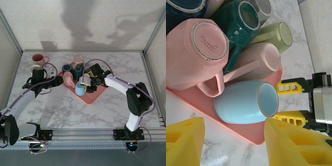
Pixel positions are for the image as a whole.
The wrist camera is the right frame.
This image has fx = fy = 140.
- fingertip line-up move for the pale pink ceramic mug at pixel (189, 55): Left by 2 inches, then up by 1 inch
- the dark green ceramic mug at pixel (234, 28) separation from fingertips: 6 inches
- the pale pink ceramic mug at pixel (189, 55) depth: 6 inches
